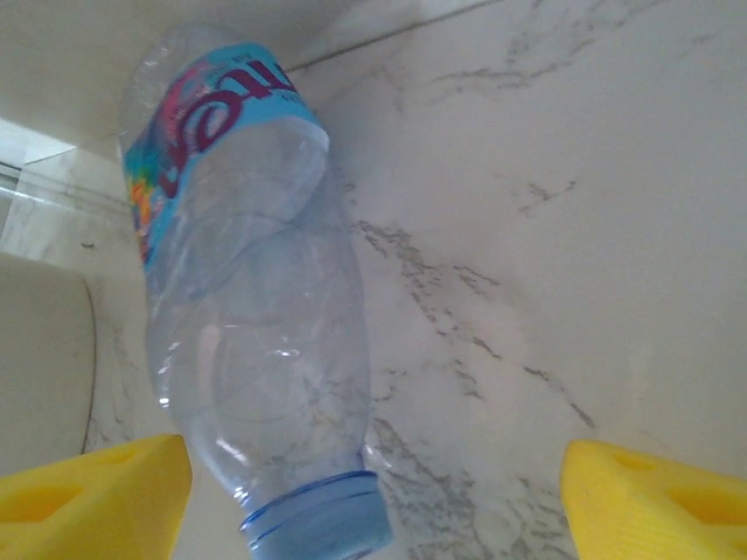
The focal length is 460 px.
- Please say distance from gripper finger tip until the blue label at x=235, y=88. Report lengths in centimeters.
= 12
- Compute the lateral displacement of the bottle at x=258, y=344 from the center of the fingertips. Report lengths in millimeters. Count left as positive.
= +30
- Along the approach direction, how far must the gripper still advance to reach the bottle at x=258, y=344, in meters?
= 0.03
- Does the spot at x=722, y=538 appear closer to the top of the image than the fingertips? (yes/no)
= no
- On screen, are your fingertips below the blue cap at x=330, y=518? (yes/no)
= no
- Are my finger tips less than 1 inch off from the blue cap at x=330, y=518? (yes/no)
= yes
